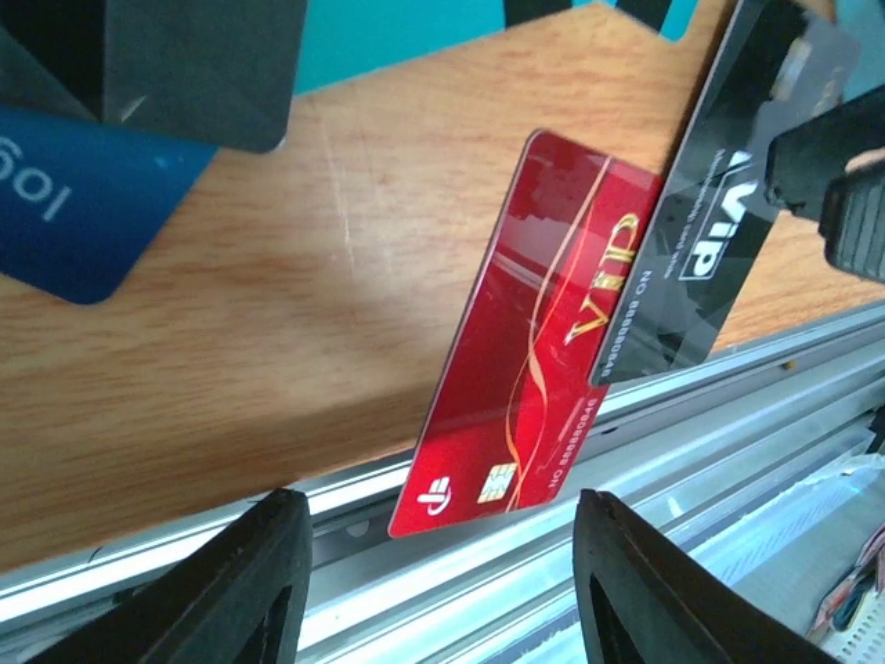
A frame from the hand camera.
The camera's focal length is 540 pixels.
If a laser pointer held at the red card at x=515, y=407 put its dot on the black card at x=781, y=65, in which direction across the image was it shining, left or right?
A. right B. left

A. right

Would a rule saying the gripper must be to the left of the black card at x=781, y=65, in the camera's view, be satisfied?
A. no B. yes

B. yes

